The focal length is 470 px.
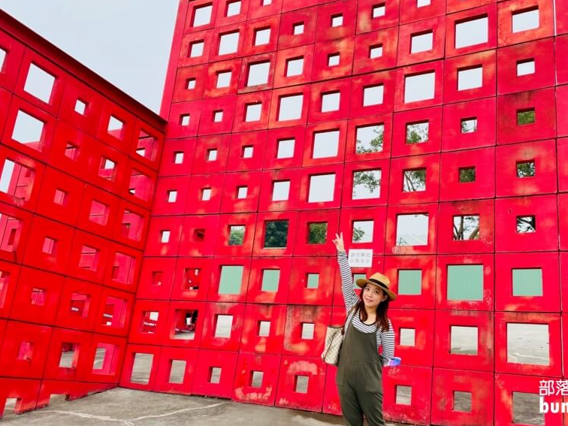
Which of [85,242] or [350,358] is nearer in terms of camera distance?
[350,358]

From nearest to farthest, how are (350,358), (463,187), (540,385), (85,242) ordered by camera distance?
(350,358)
(540,385)
(463,187)
(85,242)

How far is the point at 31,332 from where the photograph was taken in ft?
23.6

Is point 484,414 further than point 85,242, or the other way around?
point 85,242

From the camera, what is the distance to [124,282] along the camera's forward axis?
28.7ft

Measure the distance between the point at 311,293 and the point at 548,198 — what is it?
3646mm

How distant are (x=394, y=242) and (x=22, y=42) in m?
6.37

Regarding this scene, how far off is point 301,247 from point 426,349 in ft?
8.20

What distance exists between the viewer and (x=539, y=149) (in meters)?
6.49

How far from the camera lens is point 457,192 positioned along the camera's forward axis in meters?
6.82

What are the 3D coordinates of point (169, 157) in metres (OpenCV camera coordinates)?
(-2.26, -1.09, 9.58)

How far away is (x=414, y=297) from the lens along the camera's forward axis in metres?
6.68

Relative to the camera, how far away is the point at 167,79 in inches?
400

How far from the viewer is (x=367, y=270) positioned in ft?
23.2

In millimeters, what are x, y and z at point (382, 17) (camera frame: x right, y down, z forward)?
(1735, -3435, 8413)

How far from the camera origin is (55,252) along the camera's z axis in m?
7.72

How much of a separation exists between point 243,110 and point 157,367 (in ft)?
16.1

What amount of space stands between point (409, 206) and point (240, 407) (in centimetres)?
395

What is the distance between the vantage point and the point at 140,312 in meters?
8.70

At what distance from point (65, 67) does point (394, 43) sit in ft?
18.0

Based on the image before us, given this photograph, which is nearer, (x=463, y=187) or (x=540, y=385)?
(x=540, y=385)

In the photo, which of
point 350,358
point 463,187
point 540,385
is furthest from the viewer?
point 463,187

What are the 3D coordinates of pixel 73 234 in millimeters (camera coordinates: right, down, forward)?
(-3425, 363, 7907)
